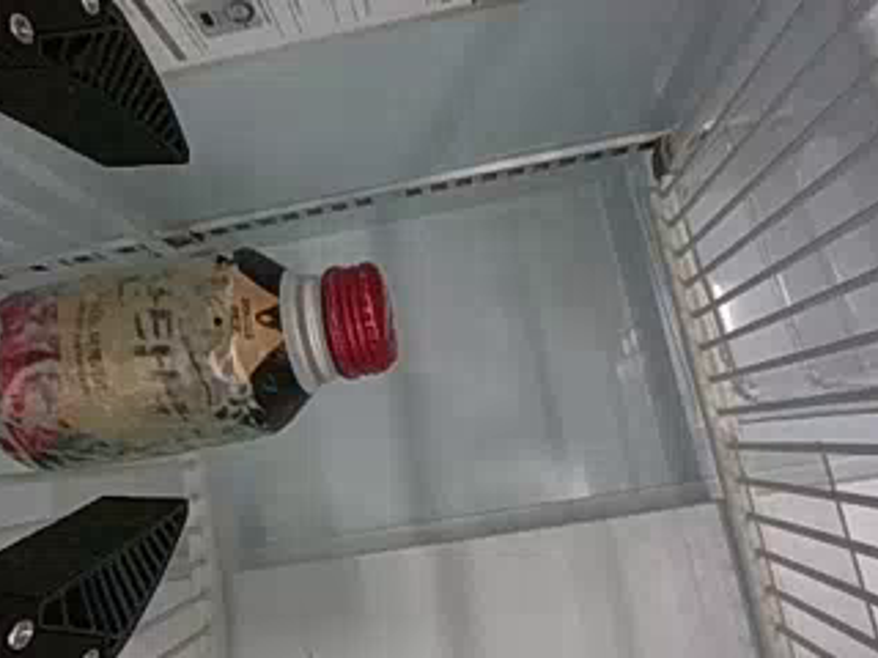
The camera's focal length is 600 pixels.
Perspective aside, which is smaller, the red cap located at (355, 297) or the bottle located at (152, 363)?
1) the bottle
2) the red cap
2
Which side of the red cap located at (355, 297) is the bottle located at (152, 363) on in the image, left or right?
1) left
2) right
1
